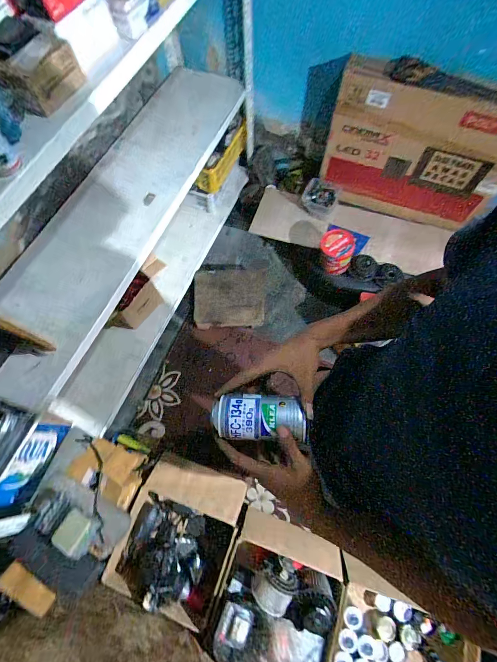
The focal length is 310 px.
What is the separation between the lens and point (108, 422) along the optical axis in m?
1.378

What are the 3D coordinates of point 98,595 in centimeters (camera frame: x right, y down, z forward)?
(-50.7, 89.6, 103.6)

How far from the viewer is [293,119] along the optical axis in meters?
1.509

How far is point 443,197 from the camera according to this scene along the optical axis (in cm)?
142.3

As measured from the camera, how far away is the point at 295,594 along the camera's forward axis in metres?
1.029

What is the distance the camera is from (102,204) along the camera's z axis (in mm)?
1272

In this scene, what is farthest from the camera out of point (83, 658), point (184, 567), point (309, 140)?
point (309, 140)

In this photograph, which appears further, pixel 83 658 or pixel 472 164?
pixel 472 164

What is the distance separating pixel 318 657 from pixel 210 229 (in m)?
1.842

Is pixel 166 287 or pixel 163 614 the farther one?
pixel 166 287

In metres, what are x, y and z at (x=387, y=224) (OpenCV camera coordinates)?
(0.719, -0.552, 1.583)

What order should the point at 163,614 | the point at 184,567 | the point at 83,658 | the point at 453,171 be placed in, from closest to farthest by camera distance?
the point at 83,658, the point at 163,614, the point at 184,567, the point at 453,171

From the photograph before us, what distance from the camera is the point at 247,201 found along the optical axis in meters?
1.785

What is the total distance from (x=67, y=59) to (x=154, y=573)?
5.178ft

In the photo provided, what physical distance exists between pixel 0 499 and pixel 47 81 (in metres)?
1.231

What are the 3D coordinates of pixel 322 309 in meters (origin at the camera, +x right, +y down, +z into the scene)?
(0.368, -0.109, 1.527)

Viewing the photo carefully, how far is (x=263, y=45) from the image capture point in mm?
1240

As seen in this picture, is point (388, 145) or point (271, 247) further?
point (271, 247)

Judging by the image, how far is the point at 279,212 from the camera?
1.554 m

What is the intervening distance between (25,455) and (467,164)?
2.073 metres

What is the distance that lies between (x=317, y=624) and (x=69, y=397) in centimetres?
124.7

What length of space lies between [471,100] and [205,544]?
194.7 centimetres

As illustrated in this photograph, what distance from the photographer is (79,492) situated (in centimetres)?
105.5
